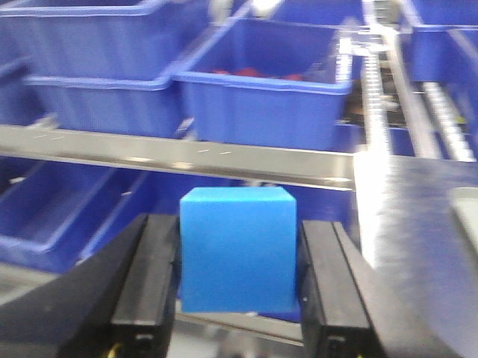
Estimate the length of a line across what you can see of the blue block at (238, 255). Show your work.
Physical span ≈ 3.9 cm
Edge pixels: (238, 187), (239, 311)
Apparent span = sqrt((239 - 238)^2 + (311 - 187)^2) = 124 px
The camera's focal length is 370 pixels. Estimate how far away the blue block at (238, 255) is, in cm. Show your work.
Distance from the camera = focal length * physical span / apparent span = 370 * 3.9 / 124 = 11.6 cm
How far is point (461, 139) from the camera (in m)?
0.756
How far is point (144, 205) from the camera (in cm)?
136.9
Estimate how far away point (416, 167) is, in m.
0.625
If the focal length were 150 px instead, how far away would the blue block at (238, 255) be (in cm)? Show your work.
Distance from the camera = focal length * physical span / apparent span = 150 * 3.9 / 124 = 4.7 cm
